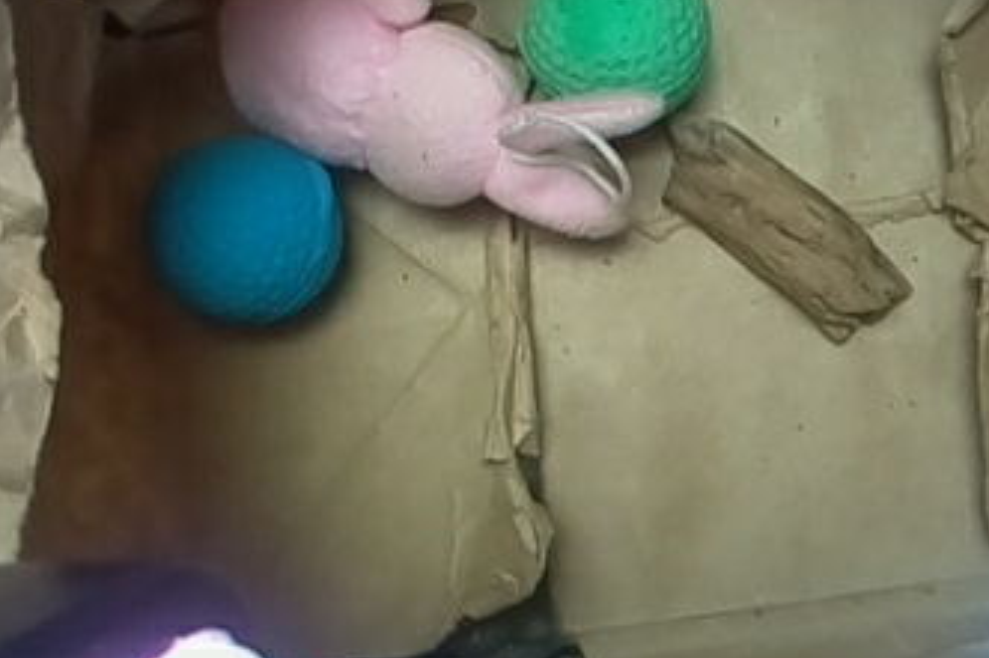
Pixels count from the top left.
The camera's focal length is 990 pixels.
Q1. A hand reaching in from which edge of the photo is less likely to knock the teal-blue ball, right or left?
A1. right

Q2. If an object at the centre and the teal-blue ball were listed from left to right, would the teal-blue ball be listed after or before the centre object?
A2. before

